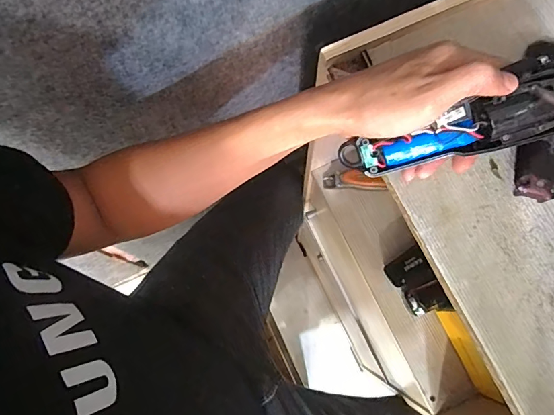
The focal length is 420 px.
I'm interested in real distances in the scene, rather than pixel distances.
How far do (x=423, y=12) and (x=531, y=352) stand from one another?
29.1 centimetres

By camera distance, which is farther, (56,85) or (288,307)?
(288,307)

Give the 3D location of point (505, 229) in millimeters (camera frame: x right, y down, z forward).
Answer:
(180, 17, 332)

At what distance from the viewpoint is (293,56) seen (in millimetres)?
531

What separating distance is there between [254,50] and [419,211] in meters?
0.282

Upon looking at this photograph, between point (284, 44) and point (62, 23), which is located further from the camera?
point (284, 44)

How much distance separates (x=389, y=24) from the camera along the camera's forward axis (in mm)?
368

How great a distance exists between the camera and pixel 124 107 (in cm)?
47.4

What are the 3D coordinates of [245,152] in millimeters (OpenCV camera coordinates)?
(-27, -46, 346)

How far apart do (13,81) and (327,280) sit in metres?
0.981

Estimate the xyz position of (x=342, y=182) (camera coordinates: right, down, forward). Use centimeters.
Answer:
(9.6, -3.6, 61.3)

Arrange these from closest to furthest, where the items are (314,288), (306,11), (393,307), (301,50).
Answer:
1. (306,11)
2. (301,50)
3. (393,307)
4. (314,288)

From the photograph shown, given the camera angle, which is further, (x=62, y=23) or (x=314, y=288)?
(x=314, y=288)

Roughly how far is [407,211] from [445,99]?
9.8cm

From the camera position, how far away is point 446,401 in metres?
0.552

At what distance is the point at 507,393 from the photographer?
30.4 cm

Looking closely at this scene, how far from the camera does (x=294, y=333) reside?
1199 millimetres

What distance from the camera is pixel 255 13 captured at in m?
0.432

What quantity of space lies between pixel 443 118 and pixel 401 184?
61 mm

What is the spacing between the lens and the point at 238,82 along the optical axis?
1.753 ft

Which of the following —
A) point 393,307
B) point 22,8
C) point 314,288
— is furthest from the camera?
point 314,288

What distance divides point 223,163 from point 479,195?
8.32 inches

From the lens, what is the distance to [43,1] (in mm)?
315
